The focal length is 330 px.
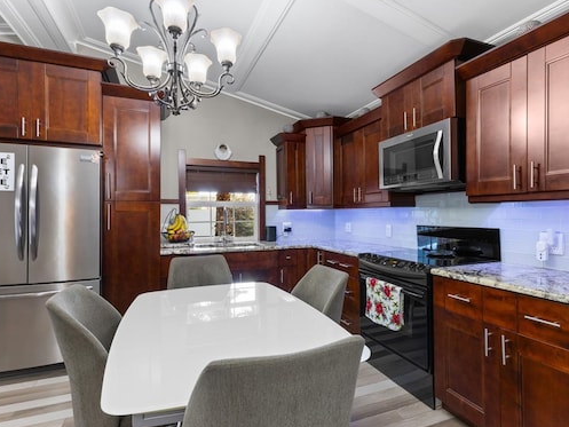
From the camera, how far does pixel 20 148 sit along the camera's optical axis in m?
2.62

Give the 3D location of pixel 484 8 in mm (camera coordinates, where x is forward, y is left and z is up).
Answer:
(2140, -1319, 1346)

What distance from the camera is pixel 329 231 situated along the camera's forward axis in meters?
4.63

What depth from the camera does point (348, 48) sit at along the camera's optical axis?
9.62 ft

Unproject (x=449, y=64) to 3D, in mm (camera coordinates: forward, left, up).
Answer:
(2276, -1153, 1037)

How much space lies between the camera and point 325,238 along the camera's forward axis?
15.1ft

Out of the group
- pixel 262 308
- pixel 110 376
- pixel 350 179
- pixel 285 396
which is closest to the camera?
pixel 285 396

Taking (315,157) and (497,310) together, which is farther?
(315,157)

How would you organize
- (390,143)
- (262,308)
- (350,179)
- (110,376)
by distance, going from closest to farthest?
(110,376), (262,308), (390,143), (350,179)

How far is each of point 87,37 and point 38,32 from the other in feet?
1.68

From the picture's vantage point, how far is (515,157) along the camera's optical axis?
6.35 ft

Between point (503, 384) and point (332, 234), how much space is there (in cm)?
306

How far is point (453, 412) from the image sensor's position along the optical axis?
2026mm

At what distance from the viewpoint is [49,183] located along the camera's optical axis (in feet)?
8.88

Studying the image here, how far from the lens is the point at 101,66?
2883mm

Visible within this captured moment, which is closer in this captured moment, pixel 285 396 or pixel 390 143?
pixel 285 396

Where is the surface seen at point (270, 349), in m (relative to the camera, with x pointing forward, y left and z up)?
(1.16, 0.05, -0.48)

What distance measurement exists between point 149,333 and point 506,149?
7.21 ft

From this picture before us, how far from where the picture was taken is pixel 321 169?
407cm

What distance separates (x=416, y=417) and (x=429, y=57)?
2.46 metres

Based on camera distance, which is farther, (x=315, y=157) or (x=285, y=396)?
(x=315, y=157)

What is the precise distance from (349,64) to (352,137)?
32.9 inches

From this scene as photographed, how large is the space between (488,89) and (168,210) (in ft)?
11.1
